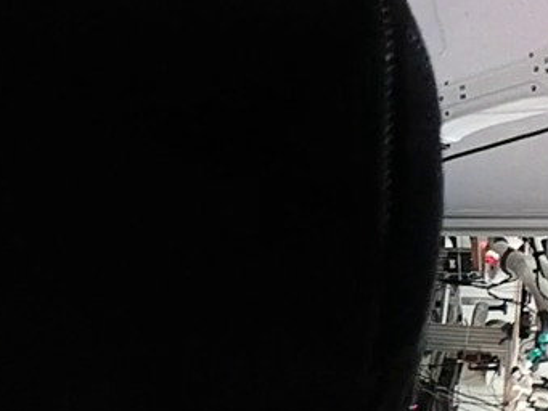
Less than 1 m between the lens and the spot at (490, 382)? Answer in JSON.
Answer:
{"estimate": false}
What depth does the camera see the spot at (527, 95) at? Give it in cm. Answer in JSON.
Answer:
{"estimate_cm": 46.2}
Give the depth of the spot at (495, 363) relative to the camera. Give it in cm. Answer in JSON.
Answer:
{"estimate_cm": 308.1}
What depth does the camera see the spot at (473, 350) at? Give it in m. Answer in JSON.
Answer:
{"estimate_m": 3.090}
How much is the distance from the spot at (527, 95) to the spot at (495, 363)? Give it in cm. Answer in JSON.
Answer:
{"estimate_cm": 304.5}
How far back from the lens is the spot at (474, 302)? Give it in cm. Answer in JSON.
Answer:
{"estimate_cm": 351.5}
